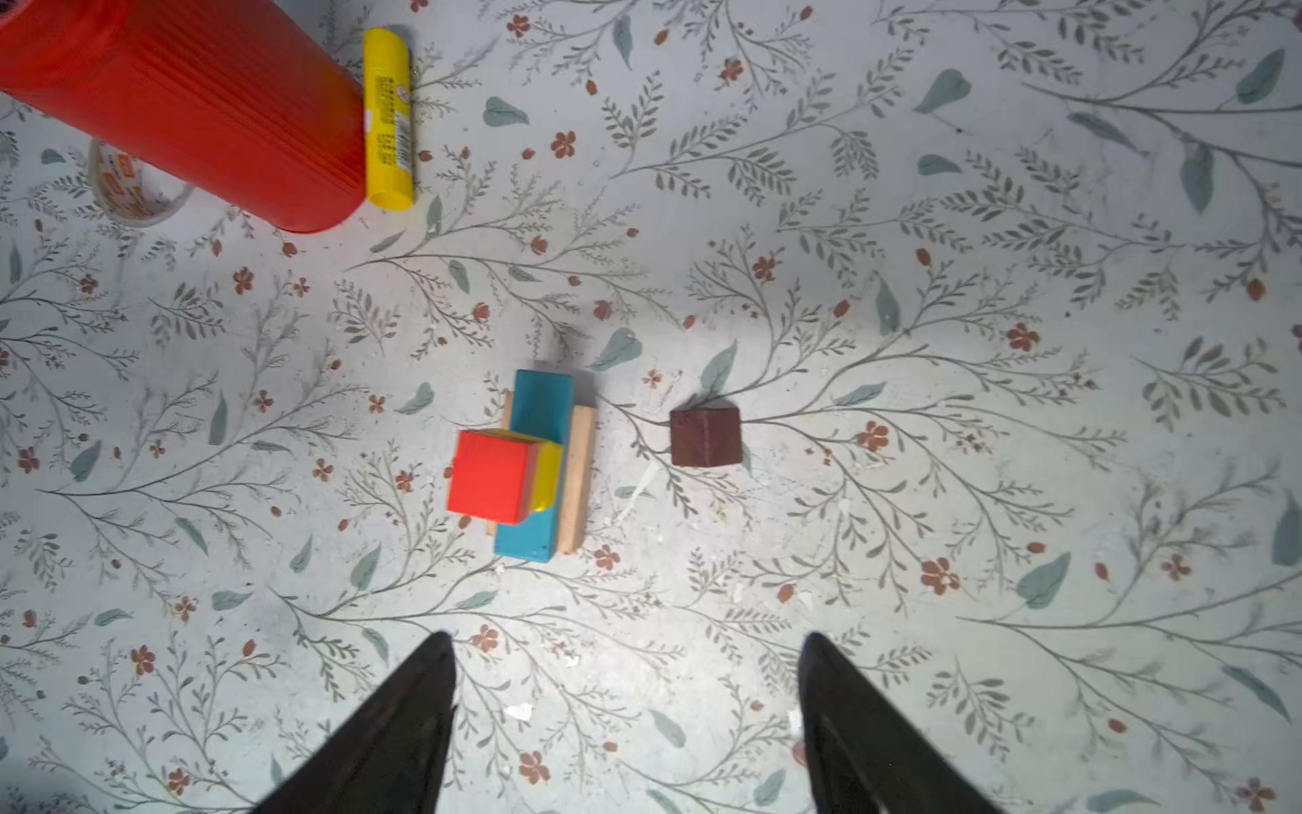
After a horizontal flip of the picture, would the dark brown block at (702,431) sit further to the left or right than the yellow tube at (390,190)? -> left
Would the test x > width / 2 evaluate to true for the yellow tube? -> no
Looking from the bottom of the picture upward, is the yellow tube seen earlier than the dark brown block at (702,431)? -> no
